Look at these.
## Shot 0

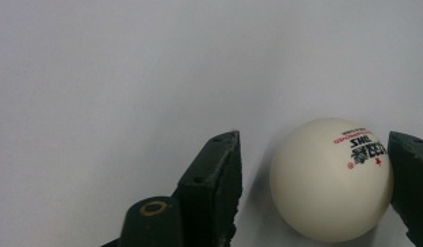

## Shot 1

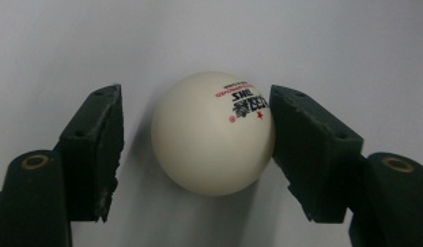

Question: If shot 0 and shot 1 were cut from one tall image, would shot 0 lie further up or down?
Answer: up

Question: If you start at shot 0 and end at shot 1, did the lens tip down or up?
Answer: down

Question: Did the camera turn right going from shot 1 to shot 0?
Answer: no

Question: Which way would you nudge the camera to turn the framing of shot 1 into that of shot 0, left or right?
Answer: left

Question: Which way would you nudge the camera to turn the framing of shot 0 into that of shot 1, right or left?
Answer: right

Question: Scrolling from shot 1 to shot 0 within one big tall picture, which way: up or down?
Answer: up

